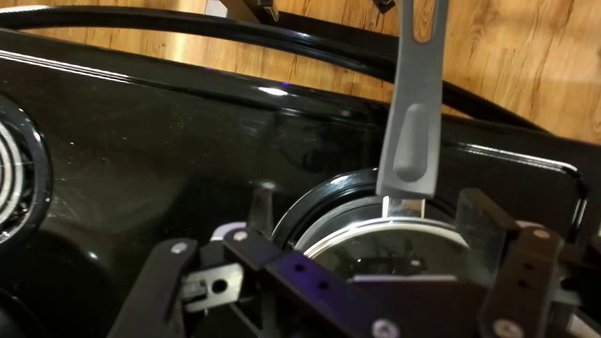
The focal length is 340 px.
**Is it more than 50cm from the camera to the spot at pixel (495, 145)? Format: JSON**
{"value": false}

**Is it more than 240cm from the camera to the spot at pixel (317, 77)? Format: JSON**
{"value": false}

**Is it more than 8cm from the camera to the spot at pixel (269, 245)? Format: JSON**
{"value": true}

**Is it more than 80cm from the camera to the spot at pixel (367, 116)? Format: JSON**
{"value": false}

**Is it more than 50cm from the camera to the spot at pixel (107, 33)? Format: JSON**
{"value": true}

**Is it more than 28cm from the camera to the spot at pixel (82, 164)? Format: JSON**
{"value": true}

